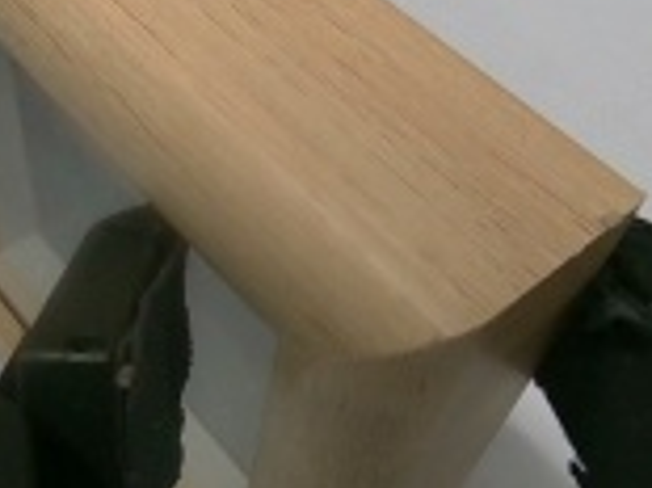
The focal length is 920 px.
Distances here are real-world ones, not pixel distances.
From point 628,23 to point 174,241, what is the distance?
0.25m

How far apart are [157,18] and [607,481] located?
59 millimetres

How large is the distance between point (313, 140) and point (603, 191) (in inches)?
1.00

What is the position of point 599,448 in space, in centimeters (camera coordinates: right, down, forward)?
(2.5, 1.9, 8.7)

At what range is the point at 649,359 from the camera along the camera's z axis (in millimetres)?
78

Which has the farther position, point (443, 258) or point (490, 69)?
point (490, 69)

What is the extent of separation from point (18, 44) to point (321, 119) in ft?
0.11

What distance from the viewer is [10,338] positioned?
0.609ft

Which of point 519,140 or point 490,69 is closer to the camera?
point 519,140

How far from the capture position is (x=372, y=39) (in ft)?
0.27

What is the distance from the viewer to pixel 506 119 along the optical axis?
0.263ft

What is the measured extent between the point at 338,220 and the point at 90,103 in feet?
0.09

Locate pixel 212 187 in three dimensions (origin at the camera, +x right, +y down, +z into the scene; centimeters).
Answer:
(-0.9, -0.5, 7.3)

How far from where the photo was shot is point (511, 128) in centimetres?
8.0

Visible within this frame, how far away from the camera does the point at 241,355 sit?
9.3 centimetres

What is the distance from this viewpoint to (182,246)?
0.274ft

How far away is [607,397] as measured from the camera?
0.281 ft

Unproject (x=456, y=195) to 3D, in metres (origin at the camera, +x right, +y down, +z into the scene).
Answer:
(0.010, -0.004, 0.074)

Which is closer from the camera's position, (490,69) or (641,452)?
(641,452)

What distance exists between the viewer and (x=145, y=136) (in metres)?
0.08

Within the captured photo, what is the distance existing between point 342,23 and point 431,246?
26 millimetres
